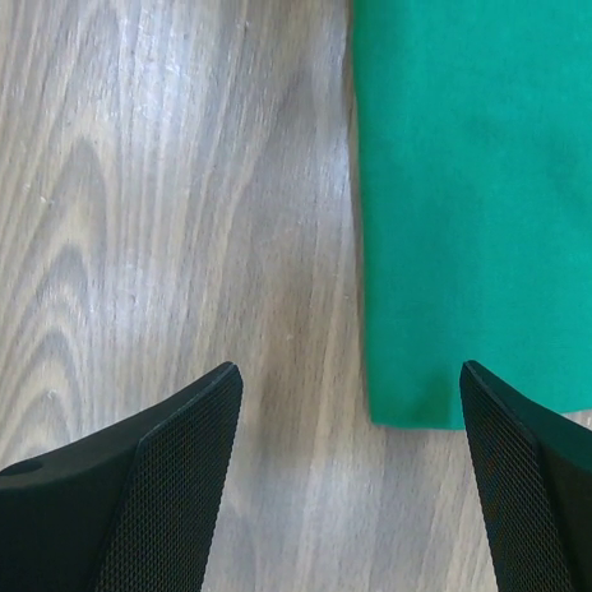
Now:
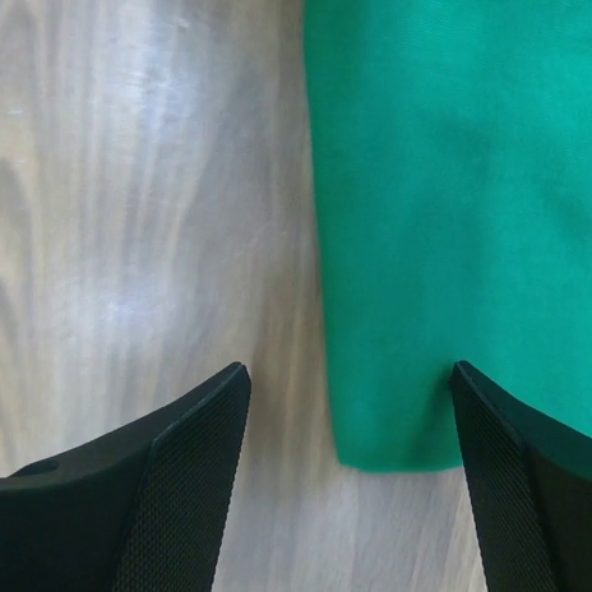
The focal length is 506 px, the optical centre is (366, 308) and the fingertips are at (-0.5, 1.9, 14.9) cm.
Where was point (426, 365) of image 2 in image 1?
[458, 333]
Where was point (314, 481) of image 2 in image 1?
[346, 437]
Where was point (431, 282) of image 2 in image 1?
[461, 259]
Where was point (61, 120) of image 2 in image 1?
[136, 105]
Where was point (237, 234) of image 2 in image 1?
[288, 212]
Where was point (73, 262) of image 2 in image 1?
[140, 233]
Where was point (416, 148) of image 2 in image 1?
[450, 141]
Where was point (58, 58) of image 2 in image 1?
[136, 50]
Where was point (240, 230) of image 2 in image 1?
[290, 208]
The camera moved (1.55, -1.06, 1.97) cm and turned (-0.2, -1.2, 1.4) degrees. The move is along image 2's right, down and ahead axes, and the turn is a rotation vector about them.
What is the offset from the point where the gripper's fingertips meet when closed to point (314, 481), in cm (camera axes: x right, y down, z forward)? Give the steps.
In image 1: (346, 437)
Lens distortion: small
Without the rotation = (346, 437) rotated by (0.2, 1.2, -1.4) degrees = (360, 435)
Disparity in x = 360 - 314 = 46 px
Pixels from centre = 360 - 366 = -6 px
Depth = (focal length * move right - pixels from centre * move ahead) / disparity = (506 * 1.55 - (-6) * 1.97) / 46 = (784.3 - (-11.82)) / 46 = 796.12 / 46 = 17.3 cm
Right of the camera = (x - centre x) * depth / focal length = (314 - 366) * 17.3 / 506 = -1.8 cm
Down from the camera = (y - centre y) * depth / focal length = (481 - 308) * 17.3 / 506 = 5.9 cm
From the fingertips = (right, down, depth) - fingertips = (-1.8, 5.9, 17.3) - (-0.5, 1.9, 14.9) = (-1.3, 4.0, 2.4) cm
Between the fingers? no
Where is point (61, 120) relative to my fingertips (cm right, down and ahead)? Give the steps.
In image 1: (136, 105)
Lens distortion: small
Without the rotation = (136, 105) rotated by (0.2, 1.2, -1.4) degrees = (144, 110)
Disparity in x = 144 - 61 = 83 px
Pixels from centre = 144 - 366 = -222 px
Depth = (focal length * move right - pixels from centre * move ahead) / disparity = (506 * 1.55 - (-222) * 1.97) / 83 = (784.3 - (-437.34)) / 83 = 1221.64 / 83 = 14.7 cm
Right of the camera = (x - centre x) * depth / focal length = (61 - 366) * 14.7 / 506 = -8.9 cm
Down from the camera = (y - centre y) * depth / focal length = (120 - 308) * 14.7 / 506 = -5.5 cm
From the fingertips = (right, down, depth) - fingertips = (-8.9, -5.5, 14.7) - (-0.5, 1.9, 14.9) = (-8.4, -7.4, -0.2) cm
Between the fingers? no
